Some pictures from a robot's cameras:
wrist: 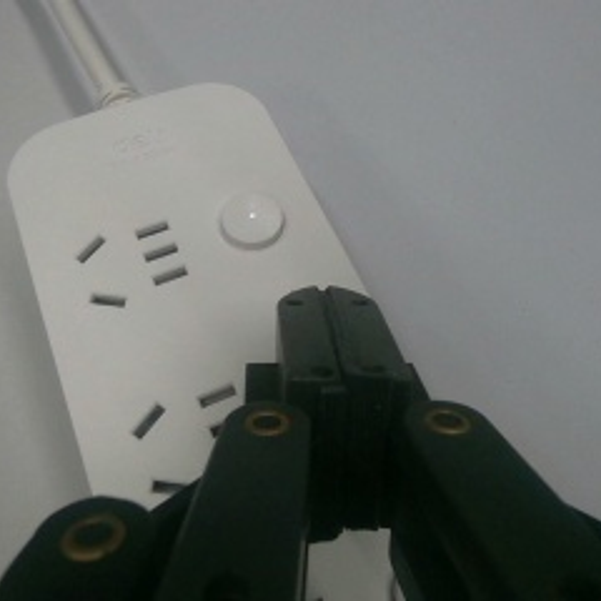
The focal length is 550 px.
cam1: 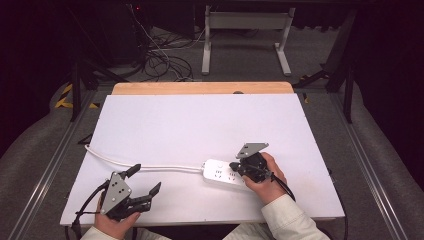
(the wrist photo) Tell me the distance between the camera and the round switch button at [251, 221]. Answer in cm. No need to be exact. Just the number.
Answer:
13
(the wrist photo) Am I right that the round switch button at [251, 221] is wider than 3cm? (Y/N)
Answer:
N
